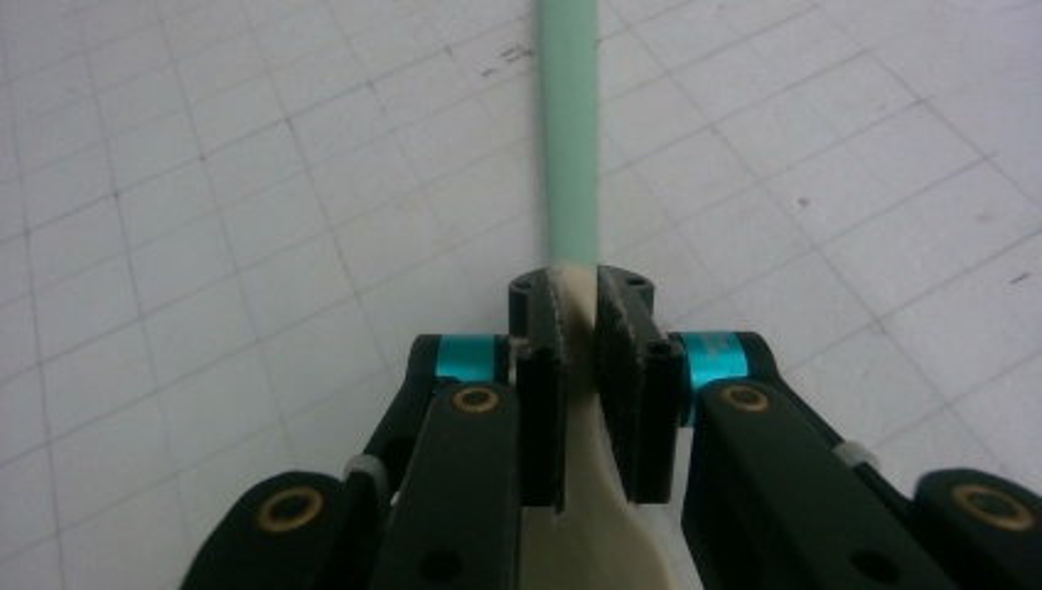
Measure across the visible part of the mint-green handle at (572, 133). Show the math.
Actual size ≈ 1.3 cm
Edge pixels: (544, 133), (595, 133)
Size in the image = 595 - 544 = 51 px
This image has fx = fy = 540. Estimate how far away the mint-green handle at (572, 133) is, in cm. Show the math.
Distance = focal length · actual size / size in the image = 540 · 1.3 / 51 = 13.8 cm
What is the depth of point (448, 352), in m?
0.077
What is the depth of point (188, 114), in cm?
14.8
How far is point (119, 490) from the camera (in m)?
0.108
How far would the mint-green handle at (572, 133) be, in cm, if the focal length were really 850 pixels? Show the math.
Distance = focal length · actual size / size in the image = 850 · 1.3 / 51 = 21.7 cm
